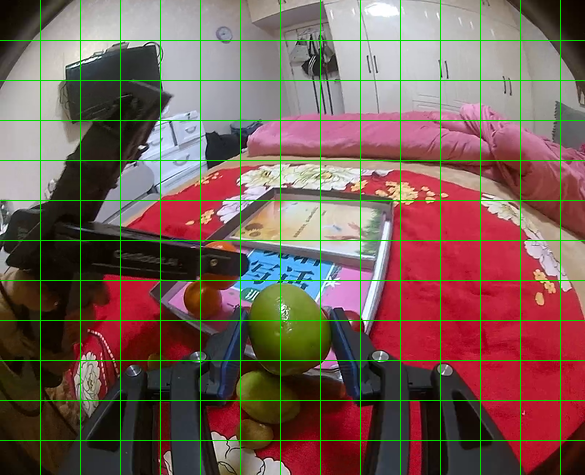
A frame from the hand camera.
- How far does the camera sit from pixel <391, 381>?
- Approximately 60 mm.
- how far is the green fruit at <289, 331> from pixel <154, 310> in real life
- Approximately 221 mm.
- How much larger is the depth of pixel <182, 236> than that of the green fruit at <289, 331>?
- Approximately 272 mm.
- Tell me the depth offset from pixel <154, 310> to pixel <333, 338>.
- Approximately -133 mm.
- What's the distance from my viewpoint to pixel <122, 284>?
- Approximately 289 mm.
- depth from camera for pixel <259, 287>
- Approximately 250 mm.
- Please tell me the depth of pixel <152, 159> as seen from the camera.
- Approximately 1151 mm.
